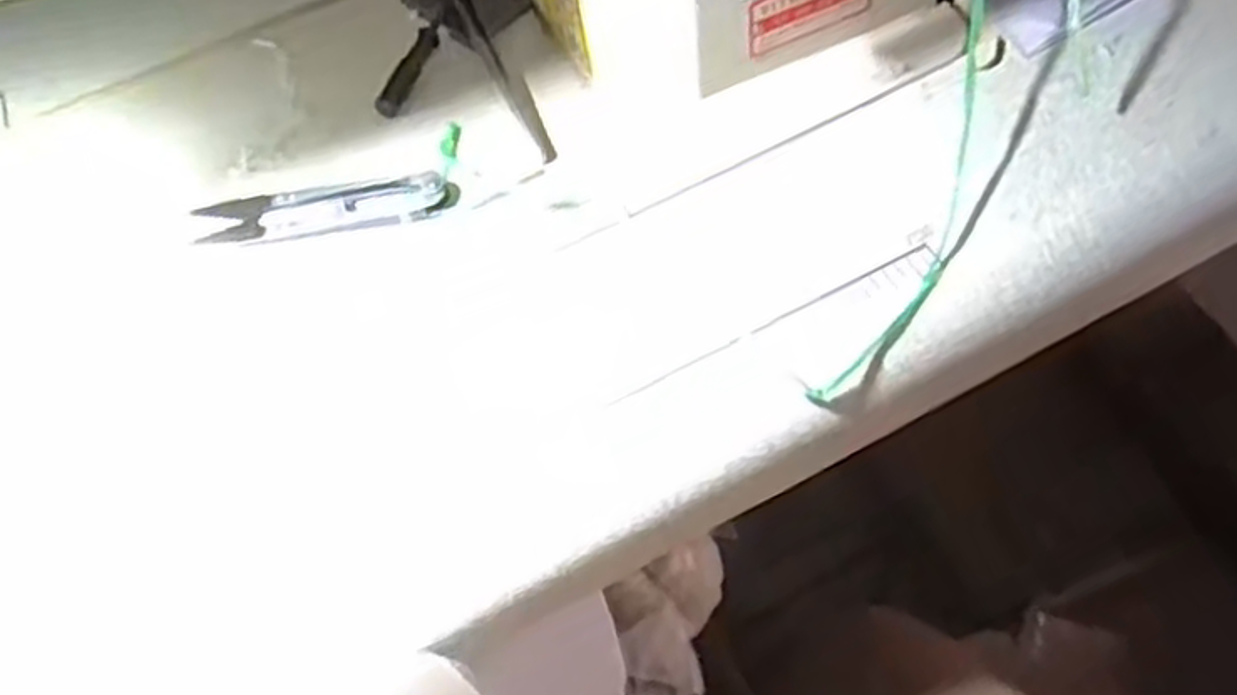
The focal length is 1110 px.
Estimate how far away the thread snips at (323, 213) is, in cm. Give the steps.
Edge pixels: (196, 237), (456, 198)
True span: about 9.8 cm
Span in pixels = sqrt((456 - 196)^2 + (237 - 198)^2) = 263 px
Depth = focal length * true span / span in pixels = 1110 * 9.8 / 263 = 41.4 cm
